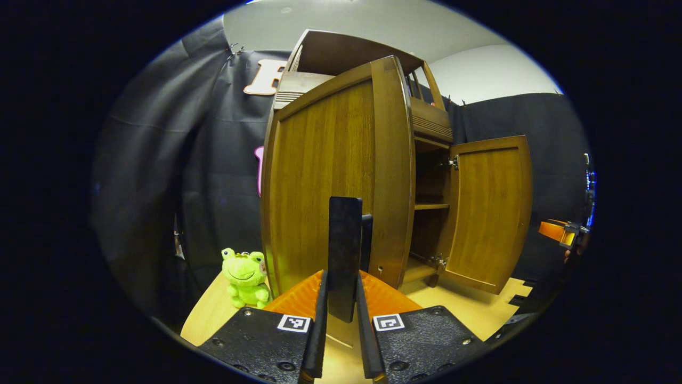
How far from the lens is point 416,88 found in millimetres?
514

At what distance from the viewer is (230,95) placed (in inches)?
19.07

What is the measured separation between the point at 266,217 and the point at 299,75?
1.144 feet

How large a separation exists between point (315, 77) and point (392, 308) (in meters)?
0.436

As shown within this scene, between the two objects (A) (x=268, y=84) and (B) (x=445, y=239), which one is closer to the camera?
(B) (x=445, y=239)

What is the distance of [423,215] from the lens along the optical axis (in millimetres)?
541

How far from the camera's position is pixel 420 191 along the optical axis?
56.4 cm

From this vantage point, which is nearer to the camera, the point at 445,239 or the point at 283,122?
the point at 283,122

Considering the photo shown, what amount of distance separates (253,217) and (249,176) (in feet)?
0.566

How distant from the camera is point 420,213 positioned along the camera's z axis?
0.557 m

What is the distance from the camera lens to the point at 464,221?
384 mm

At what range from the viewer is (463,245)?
378mm

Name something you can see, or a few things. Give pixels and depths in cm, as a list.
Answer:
- green frog toy [245, 277]: 32.2 cm
- shelf [431, 206]: 39.3 cm

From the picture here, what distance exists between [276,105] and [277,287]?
1.369ft

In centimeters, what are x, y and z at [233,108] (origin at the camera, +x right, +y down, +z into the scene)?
(-43.0, -39.6, 49.9)

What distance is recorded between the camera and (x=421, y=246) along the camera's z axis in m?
0.538

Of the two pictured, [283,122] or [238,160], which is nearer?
[283,122]

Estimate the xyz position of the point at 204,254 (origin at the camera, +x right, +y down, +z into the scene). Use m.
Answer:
(-0.493, 0.247, 0.437)
